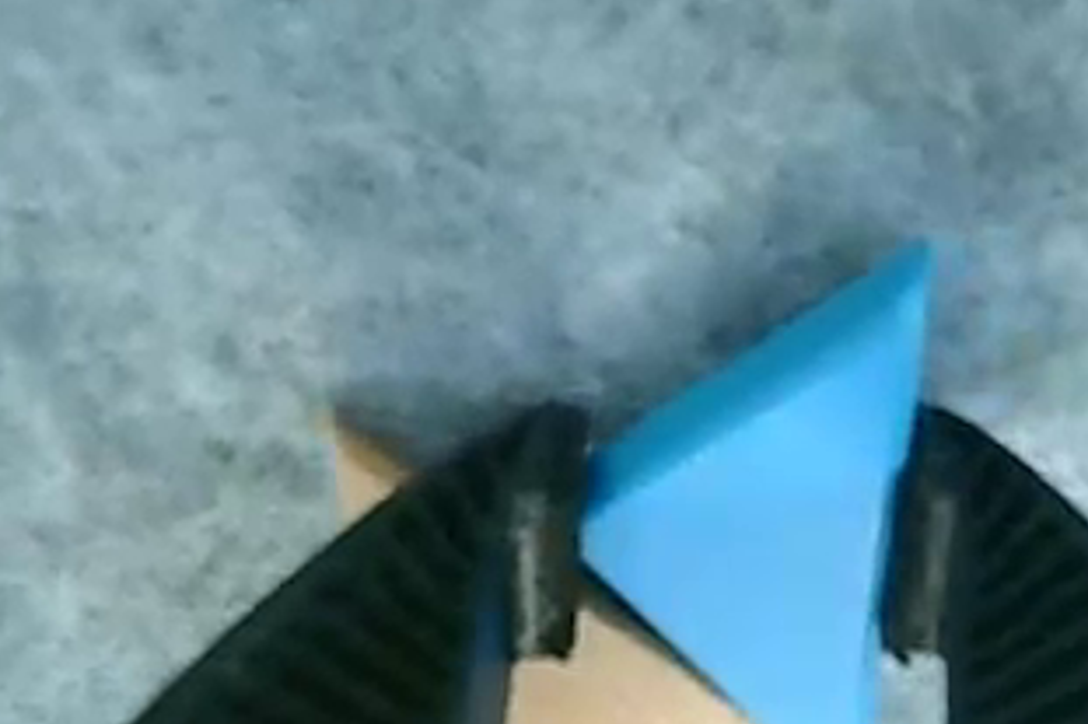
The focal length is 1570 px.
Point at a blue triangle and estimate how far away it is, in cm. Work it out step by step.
Position in the image: (739, 512)
Edges: (597, 485), (885, 525)
Apparent size = √((885 - 597)² + (525 - 485)²) = 291 px
Real size ≈ 2.1 cm
Depth = focal length × real size / apparent size = 1570 × 2.1 / 291 = 11.3 cm
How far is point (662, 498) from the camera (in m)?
0.11
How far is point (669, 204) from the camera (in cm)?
11.4
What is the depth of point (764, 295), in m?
0.12
